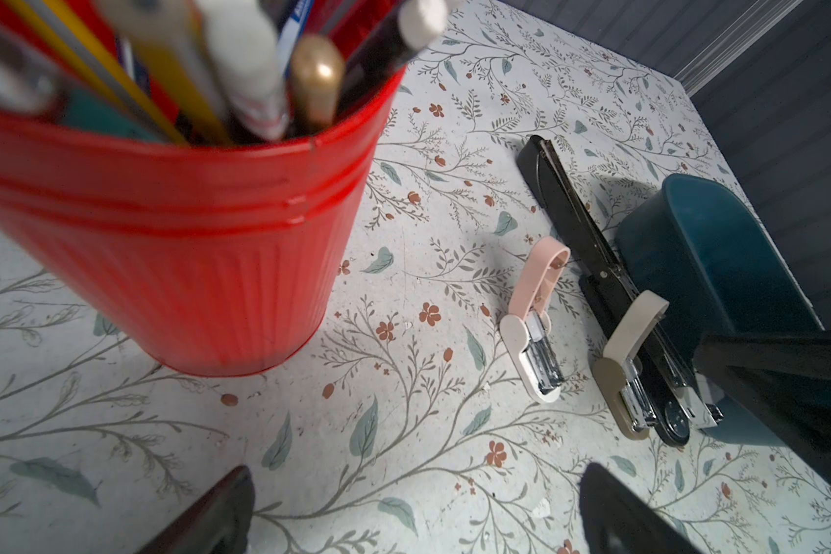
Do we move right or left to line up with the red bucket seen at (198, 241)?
From what I can see, left.

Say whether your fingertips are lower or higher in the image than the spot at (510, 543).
The fingertips are higher in the image.

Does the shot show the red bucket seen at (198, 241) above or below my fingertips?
The red bucket seen at (198, 241) appears above the fingertips in the shot.

